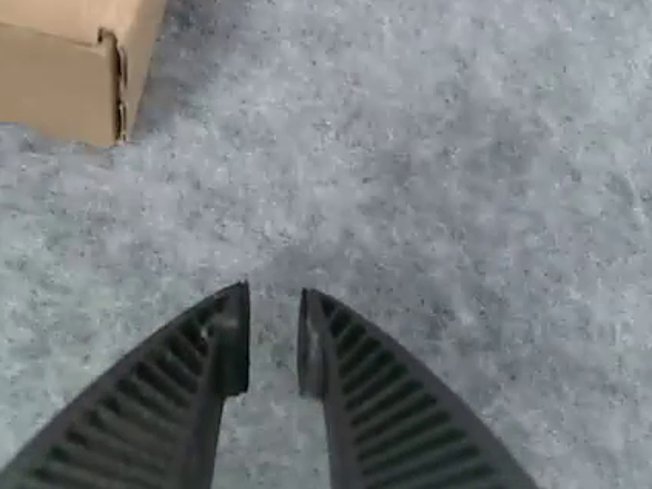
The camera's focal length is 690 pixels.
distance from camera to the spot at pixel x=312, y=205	170 millimeters
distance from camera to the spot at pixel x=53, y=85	137 millimeters
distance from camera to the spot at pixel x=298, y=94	175 millimeters
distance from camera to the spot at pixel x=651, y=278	186 millimeters
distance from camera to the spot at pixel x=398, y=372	110 millimeters
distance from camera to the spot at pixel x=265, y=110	173 millimeters
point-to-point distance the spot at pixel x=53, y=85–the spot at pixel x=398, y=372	88 millimeters
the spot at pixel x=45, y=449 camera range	91 millimeters
